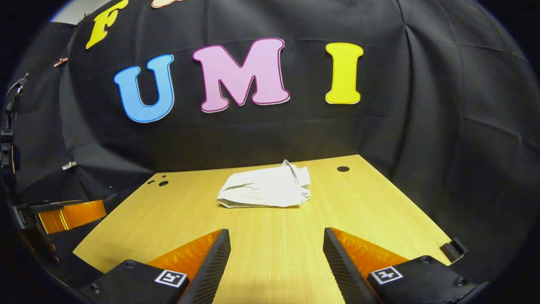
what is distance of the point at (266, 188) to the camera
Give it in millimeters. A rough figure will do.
597 millimetres
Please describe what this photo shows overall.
A crumpled or folded white item, which looks like cloth or a bag, lies on a light wooden surface in front of a black fabric backdrop. Colourful cut-out letters are fixed to the backdrop. Two gripper fingers with orange parts and black-and-white square markers reach in from the bottom of the view.
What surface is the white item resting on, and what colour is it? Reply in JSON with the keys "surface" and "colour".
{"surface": "wooden tabletop", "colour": "light brown"}
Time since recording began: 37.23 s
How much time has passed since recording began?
37.23 seconds have passed since recording began.
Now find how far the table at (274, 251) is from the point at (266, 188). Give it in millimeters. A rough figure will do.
248 millimetres
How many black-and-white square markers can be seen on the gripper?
There are two black-and-white square markers on the gripper.
